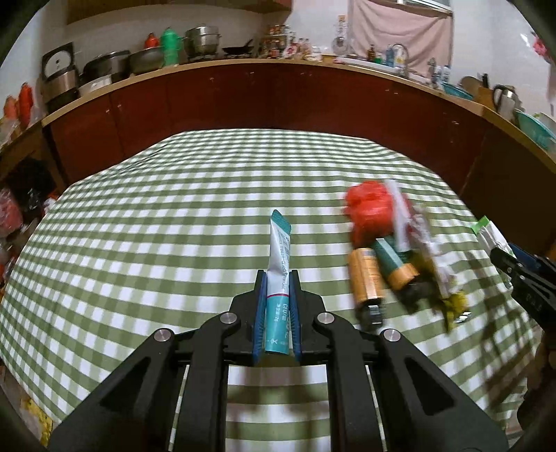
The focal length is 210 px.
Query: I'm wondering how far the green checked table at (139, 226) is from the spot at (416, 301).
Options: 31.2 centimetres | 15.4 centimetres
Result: 31.2 centimetres
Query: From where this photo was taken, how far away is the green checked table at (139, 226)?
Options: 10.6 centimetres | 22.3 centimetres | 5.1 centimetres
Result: 22.3 centimetres
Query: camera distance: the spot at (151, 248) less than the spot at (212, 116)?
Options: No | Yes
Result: Yes
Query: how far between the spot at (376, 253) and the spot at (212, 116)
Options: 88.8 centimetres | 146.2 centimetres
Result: 146.2 centimetres
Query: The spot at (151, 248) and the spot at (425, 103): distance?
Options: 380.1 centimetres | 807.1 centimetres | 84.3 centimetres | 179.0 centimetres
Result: 179.0 centimetres
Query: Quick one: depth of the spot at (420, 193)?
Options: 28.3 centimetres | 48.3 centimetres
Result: 28.3 centimetres
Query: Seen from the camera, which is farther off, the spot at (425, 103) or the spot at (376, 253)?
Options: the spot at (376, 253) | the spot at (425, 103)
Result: the spot at (425, 103)
